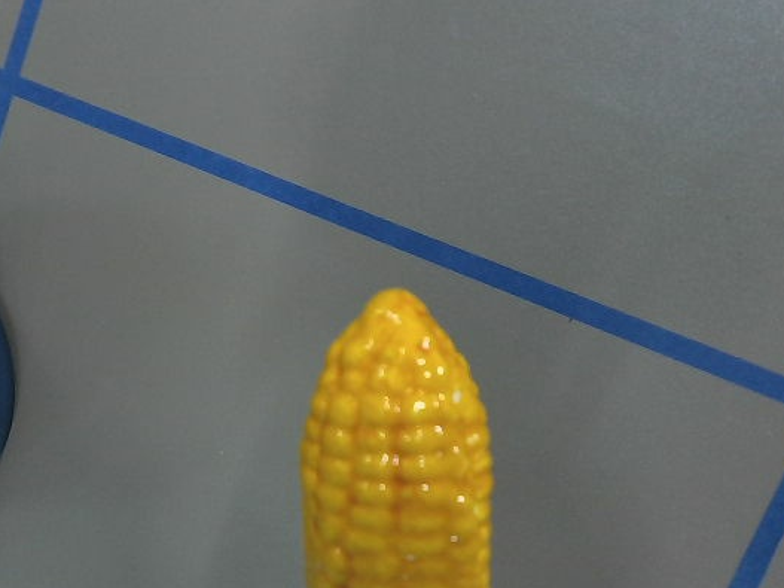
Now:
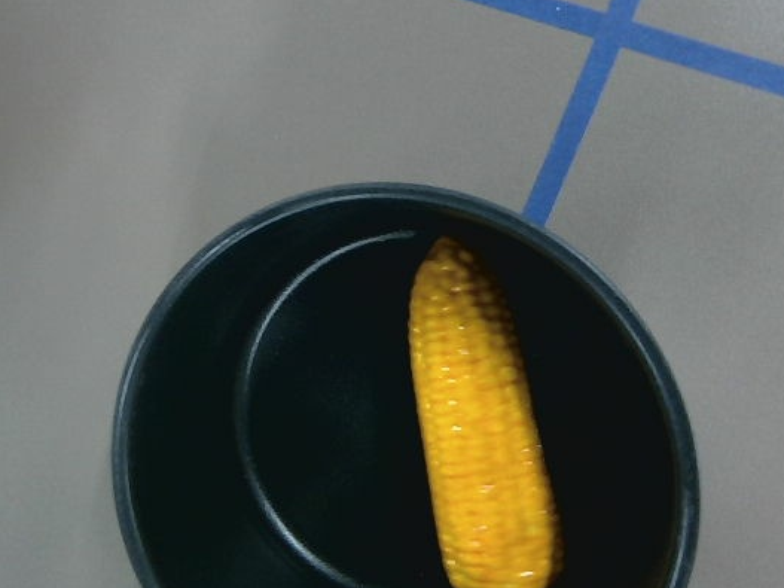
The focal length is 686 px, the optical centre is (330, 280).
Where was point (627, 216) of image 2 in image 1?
[17, 223]
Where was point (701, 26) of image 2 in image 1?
[59, 81]
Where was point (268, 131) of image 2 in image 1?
out of view
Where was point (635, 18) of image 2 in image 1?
[19, 74]
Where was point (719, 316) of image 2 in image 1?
[74, 297]
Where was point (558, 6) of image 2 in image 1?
out of view
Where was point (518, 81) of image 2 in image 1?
out of view
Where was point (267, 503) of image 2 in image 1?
out of view
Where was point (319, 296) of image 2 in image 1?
out of view
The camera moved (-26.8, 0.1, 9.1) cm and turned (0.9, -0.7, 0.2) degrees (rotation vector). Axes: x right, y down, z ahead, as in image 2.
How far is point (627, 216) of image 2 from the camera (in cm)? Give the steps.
Same point in image 1: (17, 223)
Lens distortion: small
Corrected for the turn = (17, 223) rotated by (-0.9, 0.7, -0.2) degrees = (27, 235)
Shift in x = 27 - 627 = -600 px
Pixels from centre = 27 - 330 = -303 px
Depth = (focal length · move right - pixels from centre · move ahead) / shift = (686 · (-26.8) - (-303) · 9.1) / (-600) = (-18384.8 - (-2757.3)) / (-600) = -15627.5 / (-600) = 26.0 cm
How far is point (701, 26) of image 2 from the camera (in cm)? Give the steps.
Same point in image 1: (59, 81)
Lens distortion: small
Corrected for the turn = (59, 81) rotated by (-0.9, 0.7, -0.2) degrees = (69, 94)
Shift in x = 69 - 701 = -632 px
Pixels from centre = 69 - 330 = -261 px
Depth = (focal length · move right - pixels from centre · move ahead) / shift = (686 · (-26.8) - (-261) · 9.1) / (-632) = (-18384.8 - (-2375.1)) / (-632) = -16009.7 / (-632) = 25.3 cm
